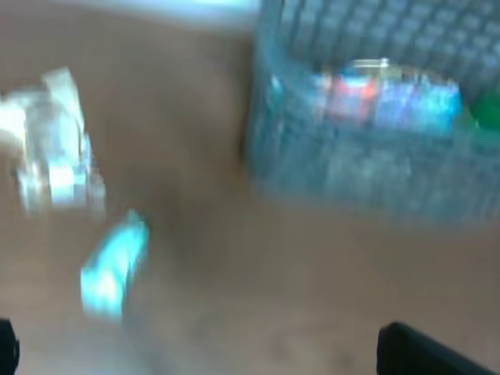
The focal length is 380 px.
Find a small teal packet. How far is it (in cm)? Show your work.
Pixel: (110, 269)
Opposite edges: (93, 313), (133, 211)
Span in pixels = sqrt((133 - 93)^2 + (313 - 211)^2) = 110 px
Physical span: about 15.5 cm
Depth = focal length * physical span / span in pixels = 380 * 15.5 / 110 = 53.5 cm
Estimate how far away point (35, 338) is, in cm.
48.4
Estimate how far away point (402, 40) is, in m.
0.524
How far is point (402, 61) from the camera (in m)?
0.555
